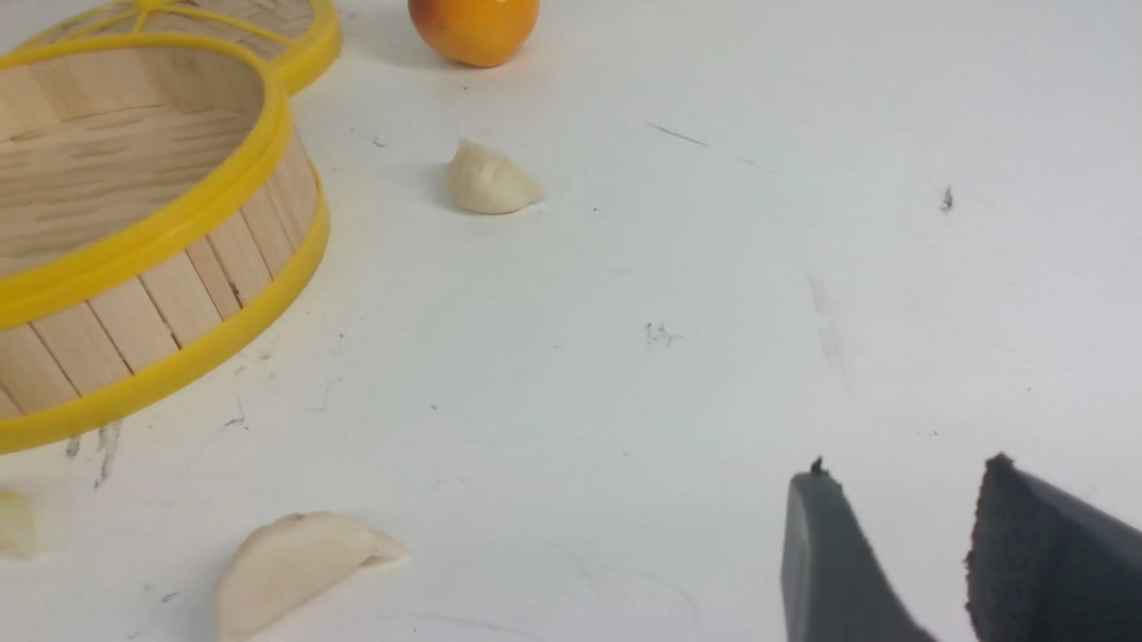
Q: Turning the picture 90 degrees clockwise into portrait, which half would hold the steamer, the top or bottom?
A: Top
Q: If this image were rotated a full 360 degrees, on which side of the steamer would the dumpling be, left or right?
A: Right
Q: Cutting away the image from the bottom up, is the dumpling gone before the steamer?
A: No
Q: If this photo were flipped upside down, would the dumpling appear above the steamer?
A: No
